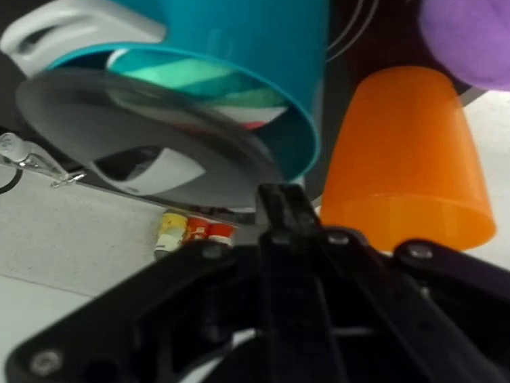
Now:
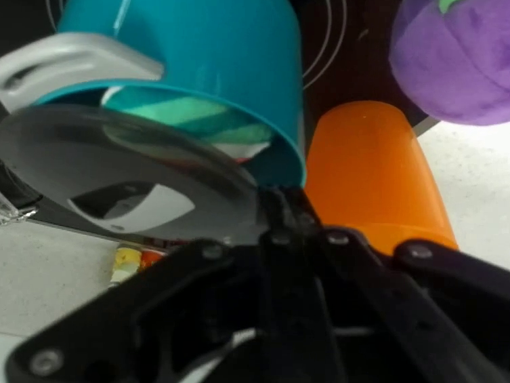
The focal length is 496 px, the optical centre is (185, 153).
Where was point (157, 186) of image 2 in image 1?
[165, 150]
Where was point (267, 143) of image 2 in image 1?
[282, 108]
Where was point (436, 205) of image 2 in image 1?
[474, 177]
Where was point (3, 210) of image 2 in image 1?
[54, 173]
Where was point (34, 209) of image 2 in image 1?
[82, 173]
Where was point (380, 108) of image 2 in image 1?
[424, 74]
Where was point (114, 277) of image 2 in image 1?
[159, 241]
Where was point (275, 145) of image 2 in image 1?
[291, 112]
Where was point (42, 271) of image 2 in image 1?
[93, 232]
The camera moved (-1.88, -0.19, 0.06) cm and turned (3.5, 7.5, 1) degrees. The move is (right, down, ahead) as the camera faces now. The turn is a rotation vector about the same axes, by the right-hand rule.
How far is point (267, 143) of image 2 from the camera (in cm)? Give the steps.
Match in image 1: (282, 108)
Lens distortion: small
Corrected for the turn = (282, 108) rotated by (-3.5, -7.5, -1) degrees = (215, 138)
Disparity in x = 215 - 267 = -52 px
Pixels from centre = 215 - 185 = 30 px
Depth = (focal length * move right - pixels from centre * move ahead) / disparity = (496 * (-1.88) - 30 * 0.06) / (-52) = (-932.48 - 1.8) / (-52) = -934.28 / (-52) = 18.0 cm
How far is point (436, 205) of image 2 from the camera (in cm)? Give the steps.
Match in image 1: (474, 177)
Lens distortion: small
Corrected for the turn = (474, 177) rotated by (-3.5, -7.5, -1) degrees = (394, 201)
Disparity in x = 394 - 436 = -42 px
Pixels from centre = 394 - 185 = 209 px
Depth = (focal length * move right - pixels from centre * move ahead) / disparity = (496 * (-1.88) - 209 * 0.06) / (-42) = (-932.48 - 12.54) / (-42) = -945.02 / (-42) = 22.5 cm
